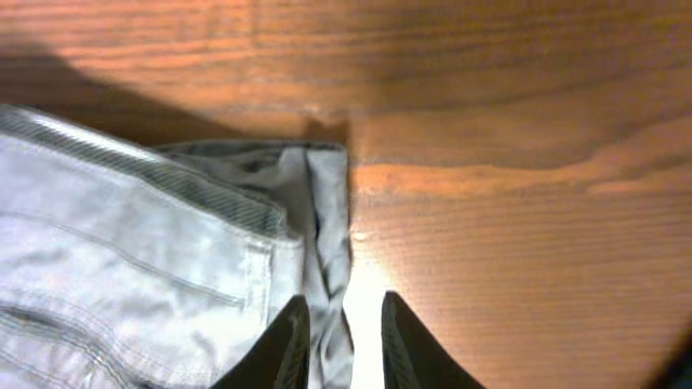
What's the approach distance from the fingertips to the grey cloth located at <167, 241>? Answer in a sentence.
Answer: Ignoring sideways offset, the grey cloth located at <167, 241> is ahead of the fingertips along the gripper's pointing direction by 9.1cm.
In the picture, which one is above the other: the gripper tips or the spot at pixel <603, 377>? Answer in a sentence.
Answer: In the picture, the gripper tips are above the spot at pixel <603, 377>.
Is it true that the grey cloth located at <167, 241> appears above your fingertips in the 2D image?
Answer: Yes.
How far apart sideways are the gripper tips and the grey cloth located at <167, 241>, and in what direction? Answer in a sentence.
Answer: Taken left-right from the claw, the grey cloth located at <167, 241> is located 9.7cm to the left.
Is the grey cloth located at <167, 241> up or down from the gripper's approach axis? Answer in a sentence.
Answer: For pointing at the grey cloth located at <167, 241>, the required vertical shift in gripper coordinates is down.
